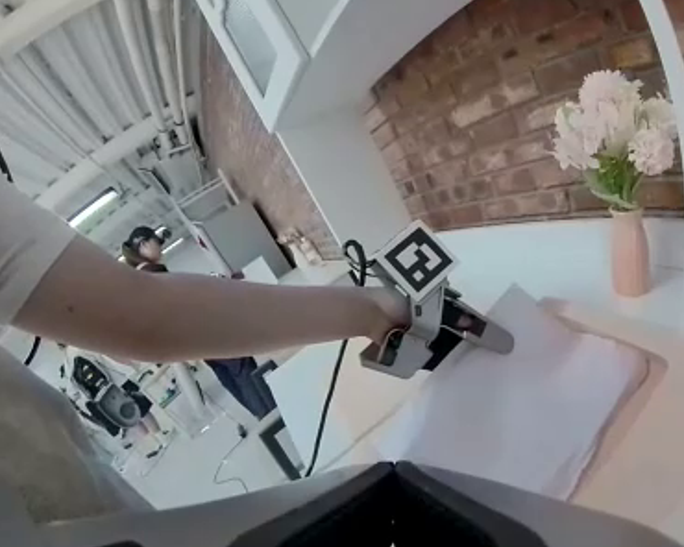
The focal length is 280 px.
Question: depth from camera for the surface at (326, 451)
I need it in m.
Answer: around 0.36 m

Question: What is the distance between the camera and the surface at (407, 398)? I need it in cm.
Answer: around 36 cm

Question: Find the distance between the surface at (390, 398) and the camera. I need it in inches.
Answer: around 15 in

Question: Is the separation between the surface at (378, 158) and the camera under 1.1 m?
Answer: yes

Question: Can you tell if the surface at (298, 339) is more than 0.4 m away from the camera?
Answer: no

